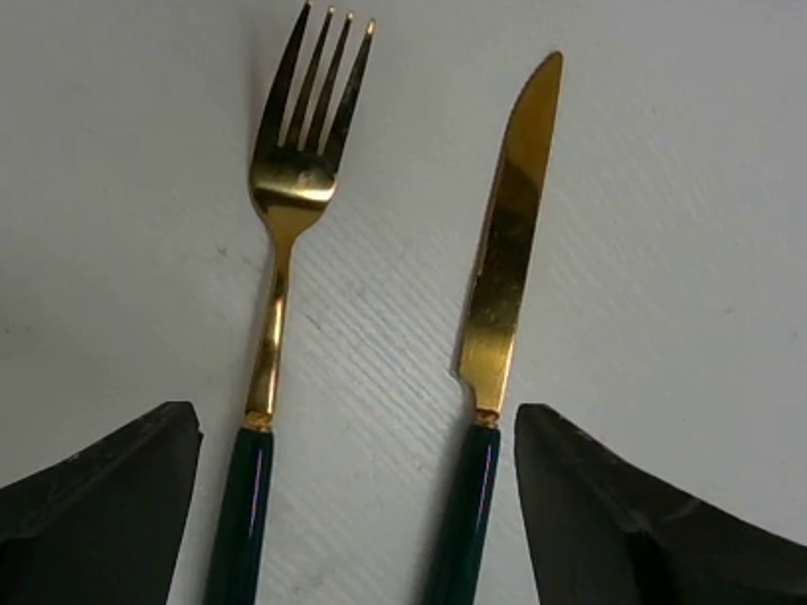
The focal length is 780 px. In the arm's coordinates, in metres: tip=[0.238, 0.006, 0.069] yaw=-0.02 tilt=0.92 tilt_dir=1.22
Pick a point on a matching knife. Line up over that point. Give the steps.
Matching knife: pixel (501, 285)
Where the gripper would land: (284, 388)
Error right in the picture ≈ 0.067 m
Error up in the picture ≈ 0.027 m
Picture right, in the arm's axes = (cos(yaw), sin(yaw)) = (cos(-0.02), sin(-0.02)) = (1.000, -0.020)
Picture up, in the arm's axes = (-sin(yaw), cos(yaw)) = (0.020, 1.000)
Move = error right × picture right + error up × picture up = 0.067 × (1.000, -0.020) + 0.027 × (0.020, 1.000) = (0.068, 0.026) m
New position = tip + move = (0.238, 0.006) + (0.068, 0.026) = (0.306, 0.032) m
Length of the move = √(0.068² + 0.026²) = 0.073 m
Lined up to begin with (within 0.02 m)? 0.073 ≥ 0.02, so no
